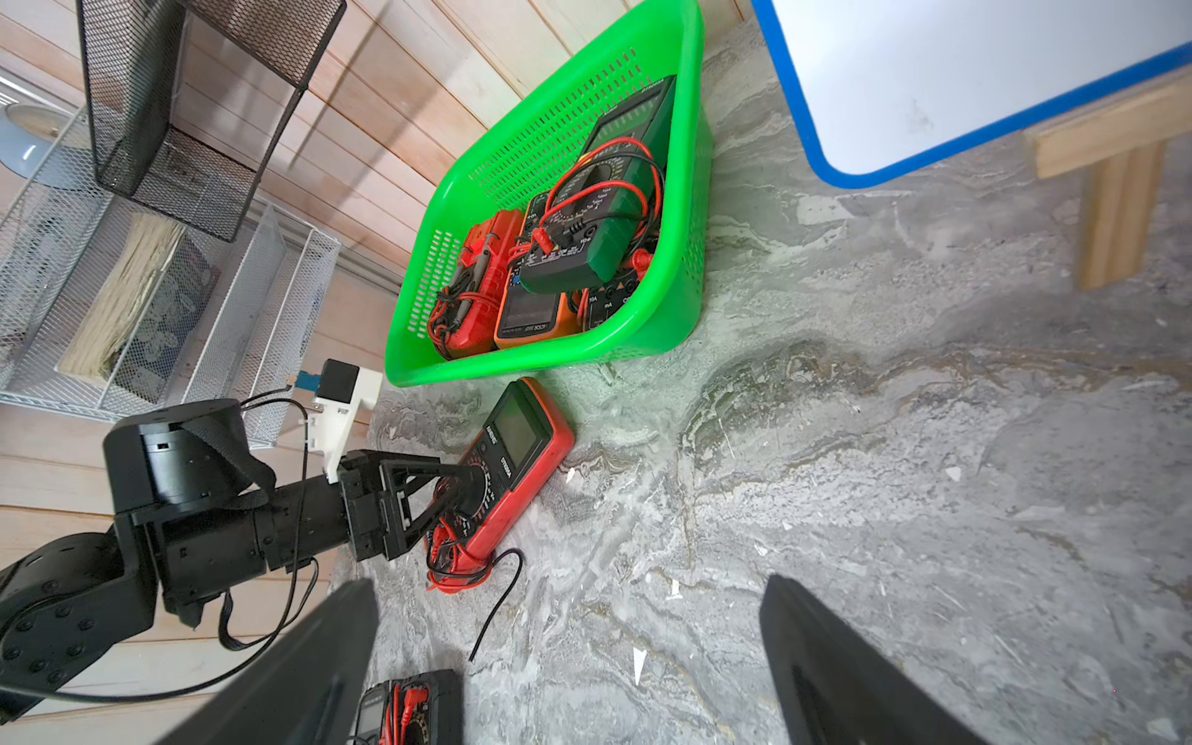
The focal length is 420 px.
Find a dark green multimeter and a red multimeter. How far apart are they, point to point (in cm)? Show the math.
Dark green multimeter: pixel (593, 226), depth ≈ 26.6 cm
Red multimeter: pixel (523, 443), depth ≈ 36.3 cm
Gap in the image plane ≈ 15.6 cm
Depth gap = 36.3 - 26.6 = 9.7 cm
Straight-line distance = √(gap in the image plane² + depth gap²) = √(15.6² + 9.7²) = 18.4 cm
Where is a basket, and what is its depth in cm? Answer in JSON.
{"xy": [652, 45], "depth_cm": 33.7}
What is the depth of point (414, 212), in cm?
69.7
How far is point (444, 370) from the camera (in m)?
0.36
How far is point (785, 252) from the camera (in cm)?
28.4
